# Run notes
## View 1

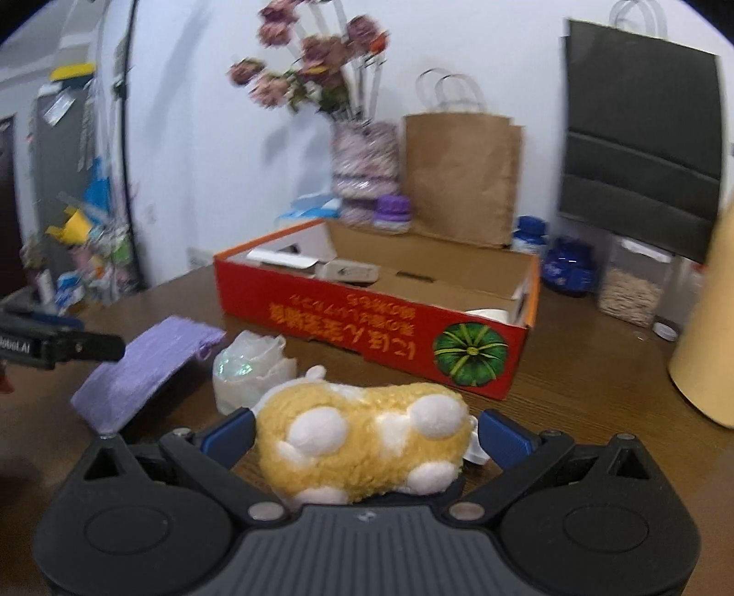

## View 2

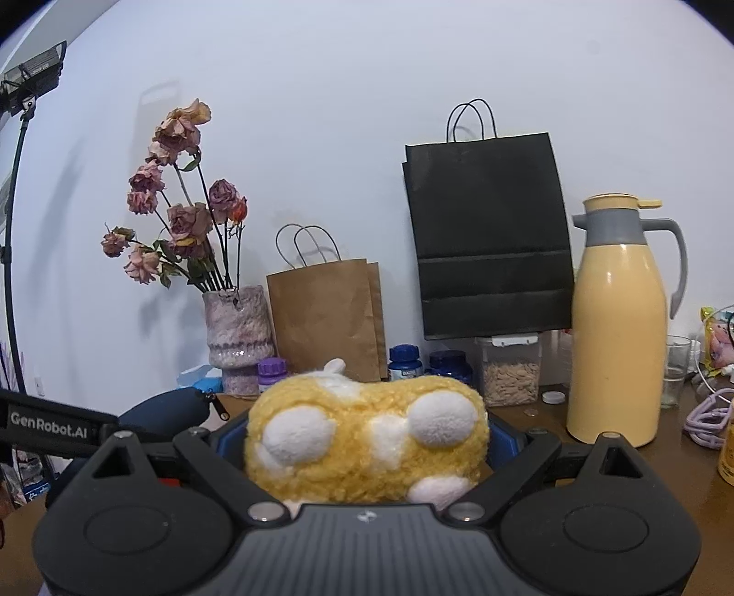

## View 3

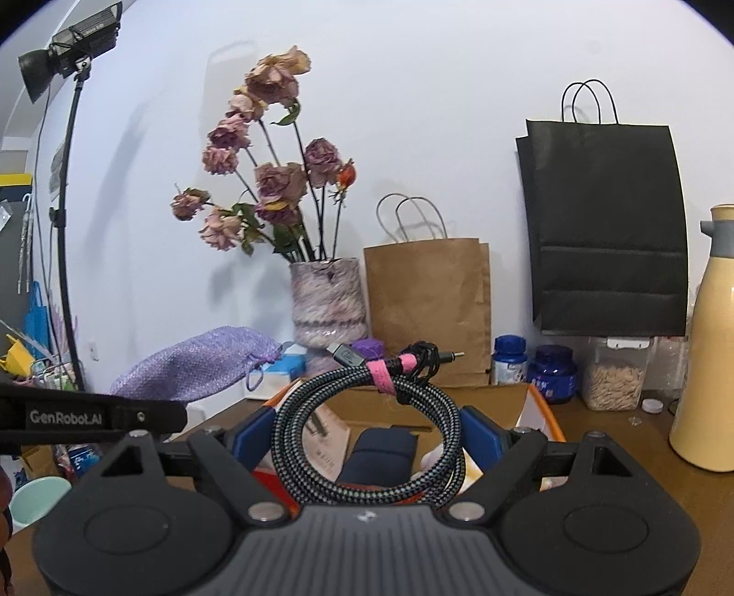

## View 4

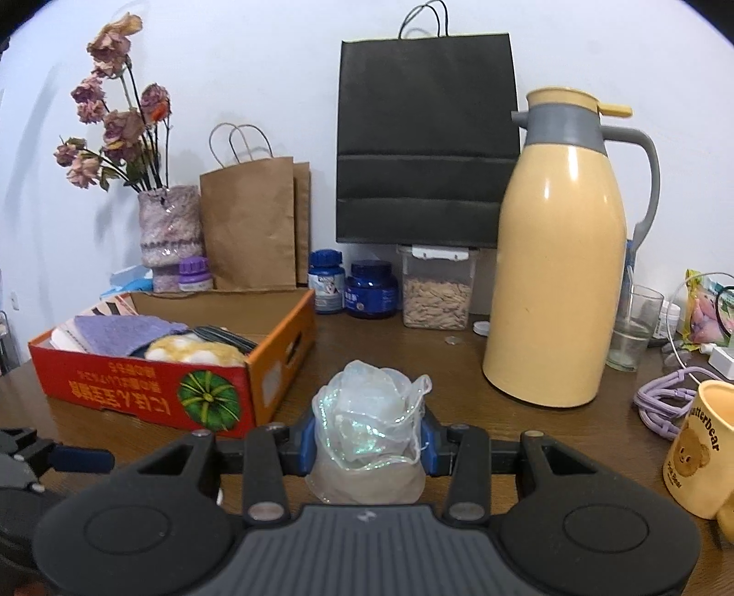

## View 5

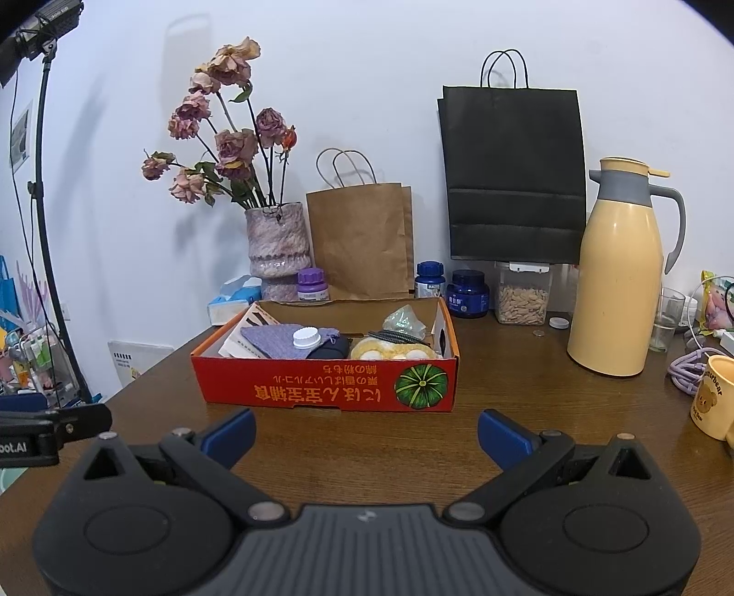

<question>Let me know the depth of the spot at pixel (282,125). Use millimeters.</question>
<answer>493 millimeters</answer>
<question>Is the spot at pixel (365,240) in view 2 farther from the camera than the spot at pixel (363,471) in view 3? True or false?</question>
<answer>true</answer>
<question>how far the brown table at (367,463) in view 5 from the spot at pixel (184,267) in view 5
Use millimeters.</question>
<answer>819 millimeters</answer>
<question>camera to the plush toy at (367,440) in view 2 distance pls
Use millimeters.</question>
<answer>92 millimeters</answer>
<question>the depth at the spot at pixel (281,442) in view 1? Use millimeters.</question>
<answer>115 millimeters</answer>
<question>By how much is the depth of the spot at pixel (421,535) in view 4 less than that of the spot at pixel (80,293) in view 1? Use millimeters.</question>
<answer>1624 millimeters</answer>
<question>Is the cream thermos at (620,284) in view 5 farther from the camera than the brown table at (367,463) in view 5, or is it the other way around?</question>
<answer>the cream thermos</answer>
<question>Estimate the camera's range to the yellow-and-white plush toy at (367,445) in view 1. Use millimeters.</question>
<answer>120 millimeters</answer>
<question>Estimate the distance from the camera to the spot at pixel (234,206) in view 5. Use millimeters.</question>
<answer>759 millimeters</answer>
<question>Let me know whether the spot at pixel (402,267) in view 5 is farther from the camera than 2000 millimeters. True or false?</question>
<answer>false</answer>
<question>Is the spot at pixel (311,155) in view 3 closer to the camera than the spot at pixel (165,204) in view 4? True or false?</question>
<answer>true</answer>
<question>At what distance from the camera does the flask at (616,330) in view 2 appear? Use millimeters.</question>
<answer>311 millimeters</answer>
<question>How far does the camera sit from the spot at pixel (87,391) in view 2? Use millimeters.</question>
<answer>875 millimeters</answer>
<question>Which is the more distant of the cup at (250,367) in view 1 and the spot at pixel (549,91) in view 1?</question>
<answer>the spot at pixel (549,91) in view 1</answer>
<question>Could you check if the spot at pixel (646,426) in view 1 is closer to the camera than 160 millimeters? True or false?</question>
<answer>false</answer>
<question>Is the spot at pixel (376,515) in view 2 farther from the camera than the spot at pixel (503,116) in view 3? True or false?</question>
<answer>false</answer>
